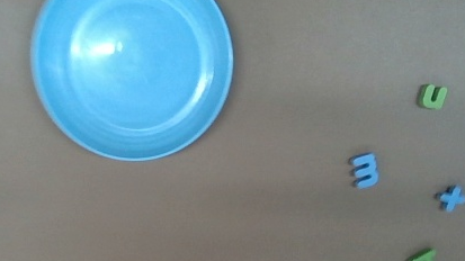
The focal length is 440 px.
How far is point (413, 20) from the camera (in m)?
0.452
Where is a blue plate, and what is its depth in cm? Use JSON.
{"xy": [133, 42], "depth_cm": 44.9}
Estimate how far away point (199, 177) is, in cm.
49.3
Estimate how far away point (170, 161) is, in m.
0.488
